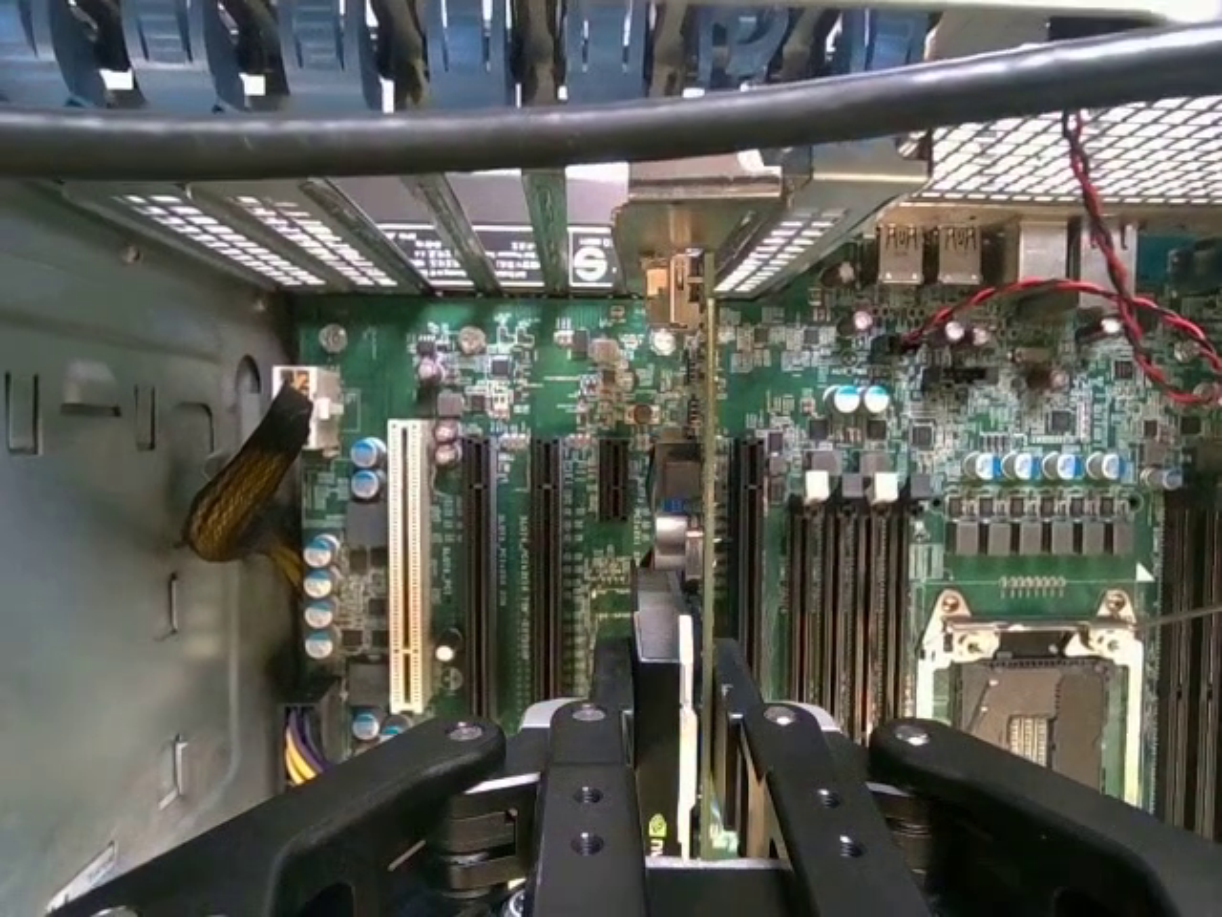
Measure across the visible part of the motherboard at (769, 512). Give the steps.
Physical size ~ 27.4 cm
Endpoints: (302, 487), (1162, 534)
Size in the image = sqrt((1162 - 302)**2 + (534 - 487)**2) = 861 px
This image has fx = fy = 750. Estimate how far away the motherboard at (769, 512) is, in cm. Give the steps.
Depth = focal length * physical size / size in the image = 750 * 27.4 / 861 = 23.9 cm
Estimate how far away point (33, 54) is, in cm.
10.3
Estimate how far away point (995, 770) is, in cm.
9.4
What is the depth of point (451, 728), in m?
0.106
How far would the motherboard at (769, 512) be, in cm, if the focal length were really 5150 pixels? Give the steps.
Depth = focal length * physical size / size in the image = 5150 * 27.4 / 861 = 163.9 cm
